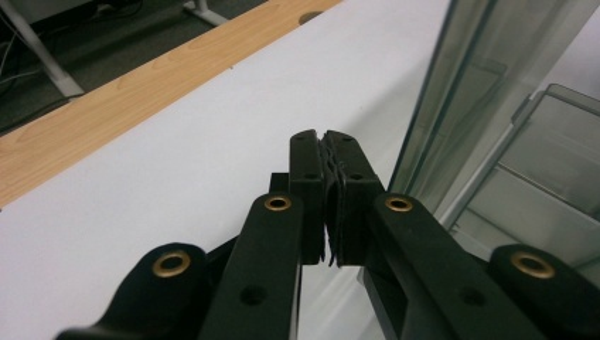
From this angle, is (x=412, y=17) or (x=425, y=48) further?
(x=412, y=17)

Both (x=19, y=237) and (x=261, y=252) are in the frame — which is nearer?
(x=261, y=252)

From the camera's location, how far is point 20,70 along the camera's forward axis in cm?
136.1

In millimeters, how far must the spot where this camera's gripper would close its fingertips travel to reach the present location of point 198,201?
123

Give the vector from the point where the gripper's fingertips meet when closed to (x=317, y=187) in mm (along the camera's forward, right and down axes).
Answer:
(-28, -5, 3)

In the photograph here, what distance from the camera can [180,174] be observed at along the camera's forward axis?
21.8cm

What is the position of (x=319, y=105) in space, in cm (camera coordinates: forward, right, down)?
(25.9, 1.6, -5.4)

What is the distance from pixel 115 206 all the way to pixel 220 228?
0.074 meters

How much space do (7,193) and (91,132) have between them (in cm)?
7.4

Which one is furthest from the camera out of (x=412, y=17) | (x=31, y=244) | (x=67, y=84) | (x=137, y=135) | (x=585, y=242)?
(x=67, y=84)

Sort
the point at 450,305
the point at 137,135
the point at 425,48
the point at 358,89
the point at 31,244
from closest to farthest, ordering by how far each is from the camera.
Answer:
1. the point at 450,305
2. the point at 31,244
3. the point at 137,135
4. the point at 358,89
5. the point at 425,48

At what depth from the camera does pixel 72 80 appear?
4.319 feet

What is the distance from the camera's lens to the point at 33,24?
4.703ft

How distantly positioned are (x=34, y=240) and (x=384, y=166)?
23.2 cm

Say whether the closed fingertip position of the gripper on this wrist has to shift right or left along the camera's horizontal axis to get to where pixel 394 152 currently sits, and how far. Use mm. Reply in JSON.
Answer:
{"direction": "right", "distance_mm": 60}

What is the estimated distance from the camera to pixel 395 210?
0.074 metres

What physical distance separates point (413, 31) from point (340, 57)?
9.6 cm

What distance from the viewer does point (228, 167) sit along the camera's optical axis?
0.221 m

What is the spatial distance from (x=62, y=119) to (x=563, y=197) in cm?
39.9

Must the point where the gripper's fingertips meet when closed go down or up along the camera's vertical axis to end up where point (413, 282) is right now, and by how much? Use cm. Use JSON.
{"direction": "down", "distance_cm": 1.9}

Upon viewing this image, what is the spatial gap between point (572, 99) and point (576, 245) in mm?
100

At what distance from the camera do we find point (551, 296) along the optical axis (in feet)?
0.174

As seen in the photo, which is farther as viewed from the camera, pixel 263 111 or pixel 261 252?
pixel 263 111

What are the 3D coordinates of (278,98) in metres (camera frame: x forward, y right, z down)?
(0.265, -0.019, -0.062)

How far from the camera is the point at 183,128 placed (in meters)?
0.245

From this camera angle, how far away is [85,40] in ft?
4.936

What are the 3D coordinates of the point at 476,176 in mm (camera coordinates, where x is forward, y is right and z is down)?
(161, 93, 3)
